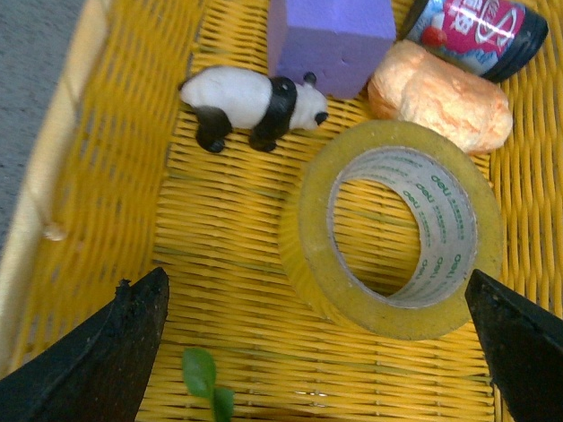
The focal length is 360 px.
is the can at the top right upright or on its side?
on its side

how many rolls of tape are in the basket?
just one

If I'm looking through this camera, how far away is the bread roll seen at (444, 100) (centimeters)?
19.8 centimetres

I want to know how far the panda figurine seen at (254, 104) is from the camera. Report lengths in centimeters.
18.2 centimetres

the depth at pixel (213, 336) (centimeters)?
18.8 centimetres

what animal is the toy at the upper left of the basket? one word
panda

